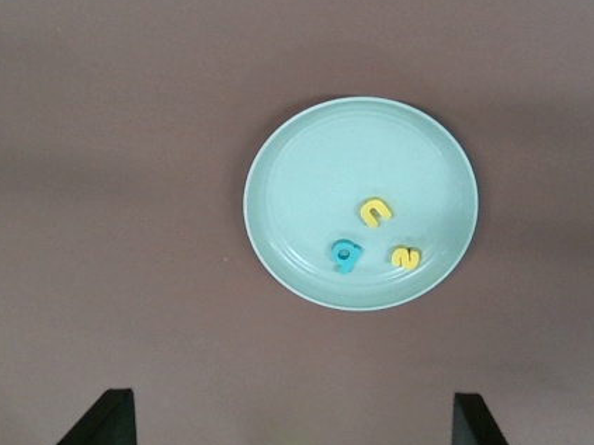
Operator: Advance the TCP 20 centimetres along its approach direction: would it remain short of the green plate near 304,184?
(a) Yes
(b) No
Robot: a
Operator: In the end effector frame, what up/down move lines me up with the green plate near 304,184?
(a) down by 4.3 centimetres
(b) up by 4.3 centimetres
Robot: b
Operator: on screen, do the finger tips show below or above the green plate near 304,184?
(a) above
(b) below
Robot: b
